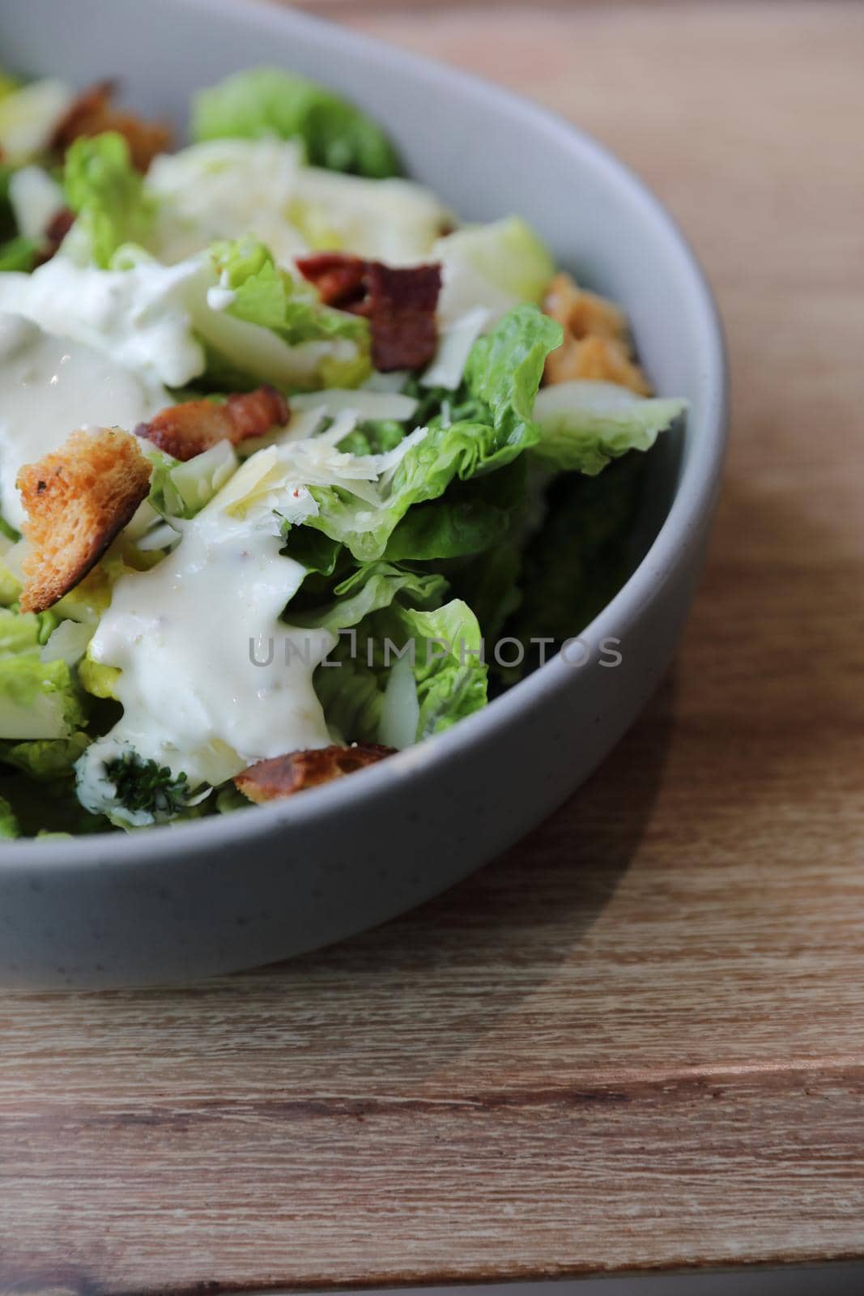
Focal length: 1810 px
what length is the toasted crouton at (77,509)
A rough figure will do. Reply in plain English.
The real-world length of the toasted crouton at (77,509) comes to approximately 4 centimeters.
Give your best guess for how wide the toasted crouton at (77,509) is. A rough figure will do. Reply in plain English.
The true width of the toasted crouton at (77,509) is 2 centimeters.
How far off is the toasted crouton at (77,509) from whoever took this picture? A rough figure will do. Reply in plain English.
The toasted crouton at (77,509) appears at a camera distance of 31 centimeters.
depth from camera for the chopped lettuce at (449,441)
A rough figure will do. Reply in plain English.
Measured from the camera, the chopped lettuce at (449,441) is 32 centimeters away.
